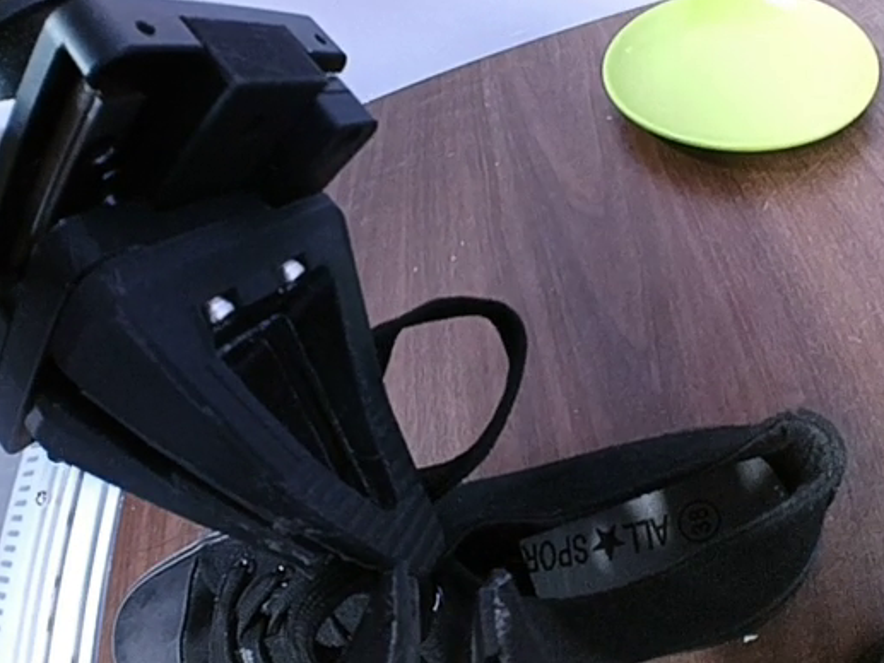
Question: Pushing the shoe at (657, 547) rightward: does that bring it nearer the image centre?
Answer: no

Question: Which answer, left or right, is the mistaken side of the gripper where the shoe sits in the camera view?
Answer: left

